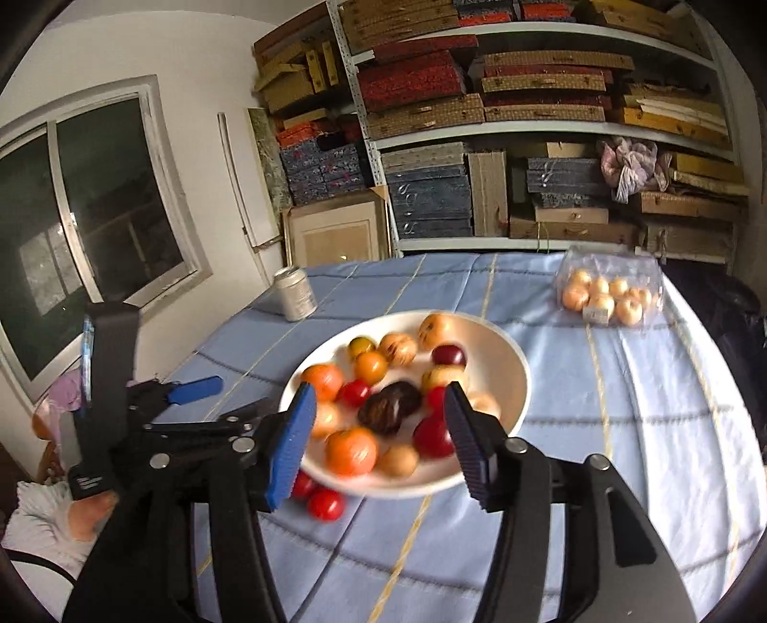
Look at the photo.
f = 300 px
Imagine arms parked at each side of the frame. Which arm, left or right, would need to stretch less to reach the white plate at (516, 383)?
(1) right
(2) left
1
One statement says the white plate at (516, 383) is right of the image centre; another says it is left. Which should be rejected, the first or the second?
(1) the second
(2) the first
1
